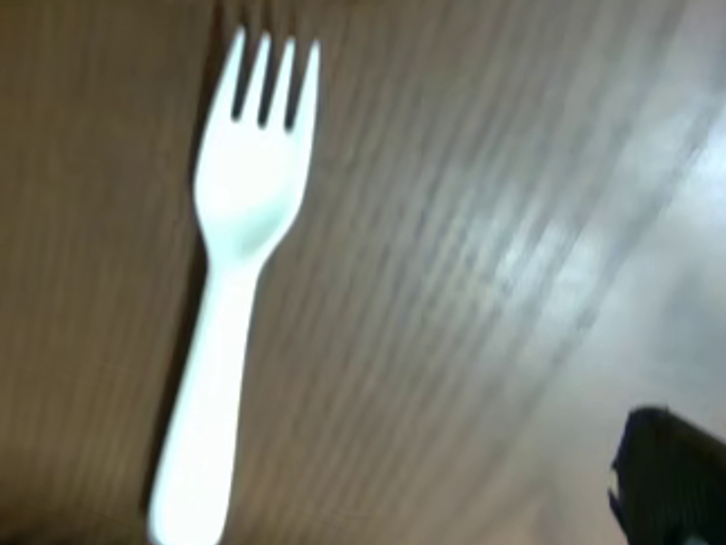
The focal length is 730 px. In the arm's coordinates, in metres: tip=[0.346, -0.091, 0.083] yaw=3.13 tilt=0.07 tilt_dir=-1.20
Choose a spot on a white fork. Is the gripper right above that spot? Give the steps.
White fork: pixel (249, 180)
Spot straight below the gripper: (282, 205)
Offset right in the picture ≈ -0.007 m
Offset up in the picture ≈ 0.006 m
Picture right, in the arm's axes = (cos(yaw), sin(yaw)) = (cos(3.13), sin(3.13)) = (-1.000, 0.012)
Picture up, in the arm's axes = (-sin(yaw), cos(yaw)) = (-0.012, -1.000)
Move = offset right × picture right + offset up × picture up = -0.007 × (-1.000, 0.012) + 0.006 × (-0.012, -1.000) = (0.007, -0.006) m
Target = tip + move = (0.346, -0.091) + (0.007, -0.006) = (0.353, -0.097) m
Distance to move = √(0.007² + (-0.006)²) = 0.009 m
Lined up (within 0.02 m)? 0.009 < 0.02, so yes
